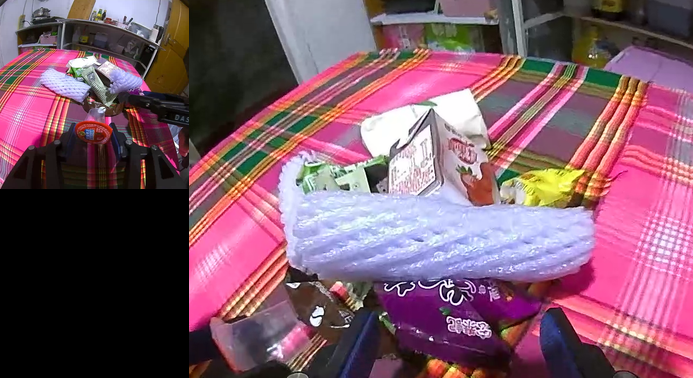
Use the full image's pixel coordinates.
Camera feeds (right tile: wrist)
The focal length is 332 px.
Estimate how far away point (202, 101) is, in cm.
206.2
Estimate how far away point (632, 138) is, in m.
0.223
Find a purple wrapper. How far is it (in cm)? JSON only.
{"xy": [454, 318], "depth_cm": 11.2}
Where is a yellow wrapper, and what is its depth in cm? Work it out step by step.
Location: (550, 186)
Opposite edges: (499, 187), (575, 187)
Size in the image = 575 - 499 = 76 px
Actual size ≈ 3.9 cm
Distance from the camera = focal length × actual size / size in the image = 332 × 3.9 / 76 = 17.0 cm
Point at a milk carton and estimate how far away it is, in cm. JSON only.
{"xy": [432, 162], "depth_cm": 14.6}
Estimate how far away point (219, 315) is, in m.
0.181
